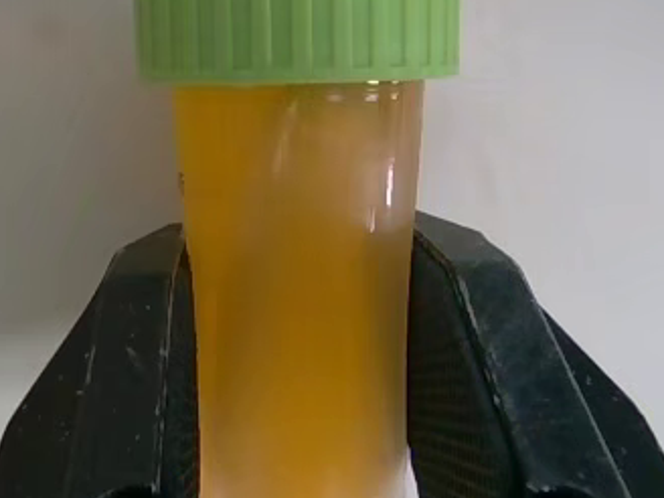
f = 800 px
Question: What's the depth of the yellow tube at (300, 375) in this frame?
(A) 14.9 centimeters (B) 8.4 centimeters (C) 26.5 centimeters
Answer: B

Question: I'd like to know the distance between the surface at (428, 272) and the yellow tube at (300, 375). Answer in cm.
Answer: 1.7 centimeters

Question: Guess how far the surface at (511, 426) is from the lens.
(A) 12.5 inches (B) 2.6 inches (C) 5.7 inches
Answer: B

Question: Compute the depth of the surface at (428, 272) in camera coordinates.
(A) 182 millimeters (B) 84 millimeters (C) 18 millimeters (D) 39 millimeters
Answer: B

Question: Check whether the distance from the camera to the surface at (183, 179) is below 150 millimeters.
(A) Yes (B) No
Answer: A

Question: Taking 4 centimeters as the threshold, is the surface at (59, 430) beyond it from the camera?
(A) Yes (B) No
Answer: A

